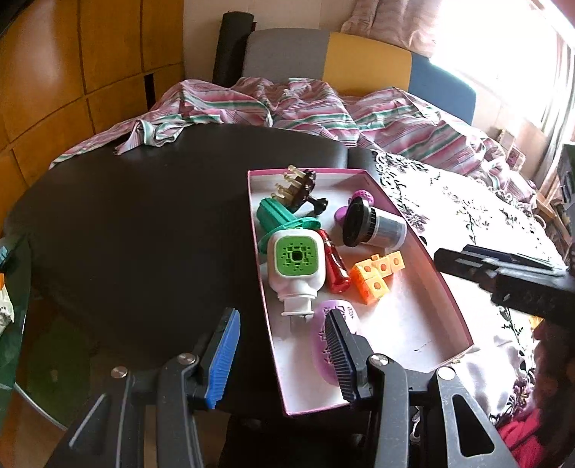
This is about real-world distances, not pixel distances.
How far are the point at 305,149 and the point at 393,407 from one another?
491mm

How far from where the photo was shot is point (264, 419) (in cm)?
13.7

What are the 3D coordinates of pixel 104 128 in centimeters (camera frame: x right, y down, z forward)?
(-79.5, -48.8, 71.5)

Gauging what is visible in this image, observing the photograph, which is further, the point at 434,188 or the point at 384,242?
the point at 434,188

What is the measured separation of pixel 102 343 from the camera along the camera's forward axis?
15.9 centimetres

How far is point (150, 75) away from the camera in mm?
850

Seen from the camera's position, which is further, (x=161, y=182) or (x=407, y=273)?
(x=161, y=182)

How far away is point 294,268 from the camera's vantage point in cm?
19.4

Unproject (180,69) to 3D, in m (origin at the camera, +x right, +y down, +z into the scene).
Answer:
(-0.651, -1.050, 1.085)

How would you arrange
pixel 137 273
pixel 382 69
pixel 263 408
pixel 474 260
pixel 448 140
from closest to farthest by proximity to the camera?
pixel 474 260, pixel 263 408, pixel 137 273, pixel 448 140, pixel 382 69

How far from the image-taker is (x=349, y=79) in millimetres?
831

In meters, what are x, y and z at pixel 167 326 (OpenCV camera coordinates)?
(-0.114, 0.086, 0.187)

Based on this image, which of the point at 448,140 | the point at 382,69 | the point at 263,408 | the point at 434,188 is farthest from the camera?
the point at 382,69

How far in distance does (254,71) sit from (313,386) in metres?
1.165

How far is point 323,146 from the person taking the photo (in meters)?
0.502

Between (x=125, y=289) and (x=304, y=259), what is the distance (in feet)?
0.645

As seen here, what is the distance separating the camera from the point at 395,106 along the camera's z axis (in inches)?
27.10

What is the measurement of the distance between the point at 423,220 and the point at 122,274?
0.434 meters

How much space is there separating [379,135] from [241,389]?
0.776m

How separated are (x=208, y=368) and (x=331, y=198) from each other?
0.304m

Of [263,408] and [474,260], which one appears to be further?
[263,408]

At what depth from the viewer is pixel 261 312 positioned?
0.686 ft

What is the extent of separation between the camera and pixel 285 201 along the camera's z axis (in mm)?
275
